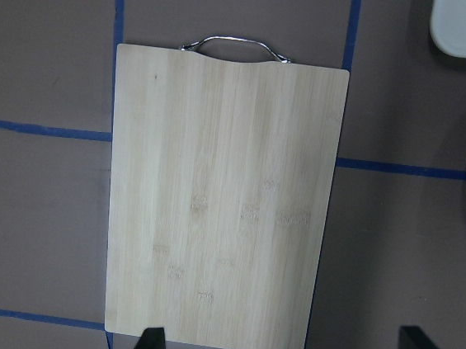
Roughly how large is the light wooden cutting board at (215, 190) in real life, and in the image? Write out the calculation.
Physical size ≈ 35.2 cm
Edge pixels: (194, 344), (236, 38)
Size in pixels = sqrt((236 - 194)^2 + (344 - 38)^2) = 309 px
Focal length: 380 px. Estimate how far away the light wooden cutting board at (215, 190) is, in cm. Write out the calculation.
Depth = focal length * physical size / size in pixels = 380 * 35.2 / 309 = 43.3 cm
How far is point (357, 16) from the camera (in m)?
0.385
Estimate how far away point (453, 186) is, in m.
0.415
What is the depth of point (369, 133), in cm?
40.9
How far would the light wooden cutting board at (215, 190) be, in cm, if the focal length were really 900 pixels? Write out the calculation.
Depth = focal length * physical size / size in pixels = 900 * 35.2 / 309 = 102.5 cm
